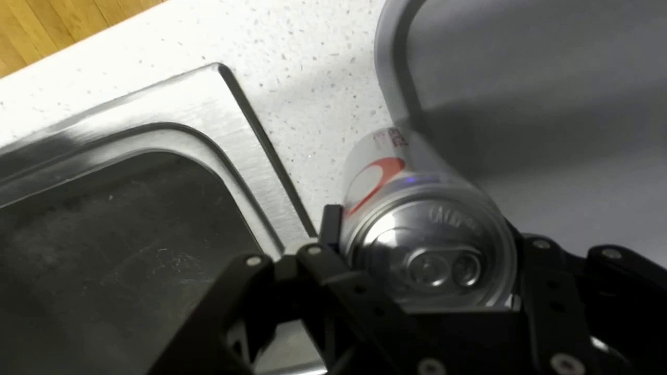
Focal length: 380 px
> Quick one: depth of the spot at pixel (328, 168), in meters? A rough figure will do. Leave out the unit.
0.28
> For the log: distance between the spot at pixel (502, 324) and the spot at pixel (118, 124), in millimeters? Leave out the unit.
270
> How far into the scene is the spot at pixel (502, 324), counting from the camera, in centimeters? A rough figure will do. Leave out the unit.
9
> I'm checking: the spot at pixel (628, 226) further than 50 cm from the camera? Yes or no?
no
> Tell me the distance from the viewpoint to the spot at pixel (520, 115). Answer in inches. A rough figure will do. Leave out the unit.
10
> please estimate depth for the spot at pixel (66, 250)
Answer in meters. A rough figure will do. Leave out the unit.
0.48
